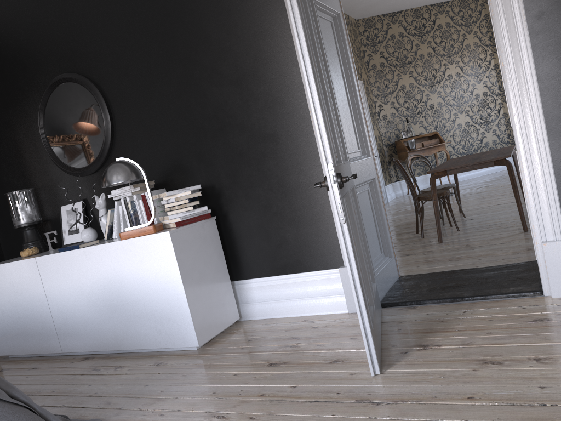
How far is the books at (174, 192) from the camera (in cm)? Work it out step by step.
Edge pixels: (152, 198), (201, 187)
Physical size ~ 37.8 cm
Size in pixels = sqrt((201 - 152)**2 + (198 - 187)**2) = 50 px
Focal length ~ 490 px
Distance from the camera = focal length * physical size / size in pixels = 490 * 37.8 / 50 = 370.4 cm
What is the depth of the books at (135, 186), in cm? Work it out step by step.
Edge pixels: (111, 190), (155, 184)
Physical size ~ 36.1 cm
Size in pixels = sqrt((155 - 111)**2 + (190 - 184)**2) = 44 px
Distance from the camera = focal length * physical size / size in pixels = 490 * 36.1 / 44 = 402.0 cm
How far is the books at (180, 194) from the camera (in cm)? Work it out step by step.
Edge pixels: (160, 196), (201, 188)
Physical size ~ 32.1 cm
Size in pixels = sqrt((201 - 160)**2 + (196 - 188)**2) = 42 px
Distance from the camera = focal length * physical size / size in pixels = 490 * 32.1 / 42 = 374.5 cm
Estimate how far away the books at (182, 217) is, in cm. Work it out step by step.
Edge pixels: (161, 221), (210, 209)
Physical size ~ 38.9 cm
Size in pixels = sqrt((210 - 161)**2 + (221 - 209)**2) = 50 px
Distance from the camera = focal length * physical size / size in pixels = 490 * 38.9 / 50 = 381.2 cm
